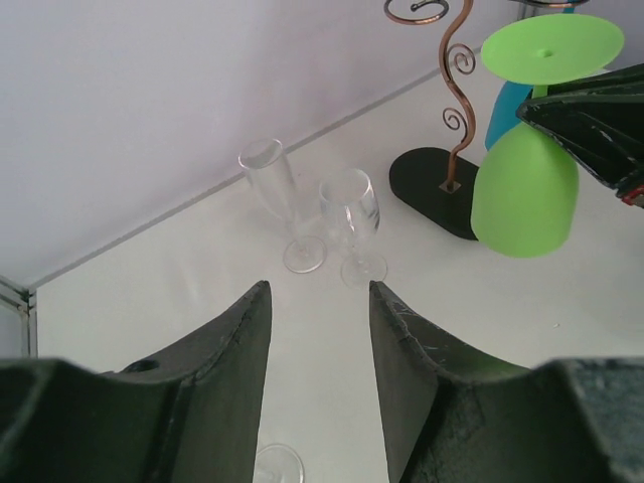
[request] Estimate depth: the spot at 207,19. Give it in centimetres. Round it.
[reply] approx. 58 centimetres
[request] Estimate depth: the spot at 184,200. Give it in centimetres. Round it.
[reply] approx. 77 centimetres
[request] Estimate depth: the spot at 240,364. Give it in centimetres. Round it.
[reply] approx. 9 centimetres
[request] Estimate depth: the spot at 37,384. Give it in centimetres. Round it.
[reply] approx. 3 centimetres
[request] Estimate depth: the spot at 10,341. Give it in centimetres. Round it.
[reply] approx. 66 centimetres
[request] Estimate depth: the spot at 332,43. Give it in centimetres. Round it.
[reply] approx. 70 centimetres
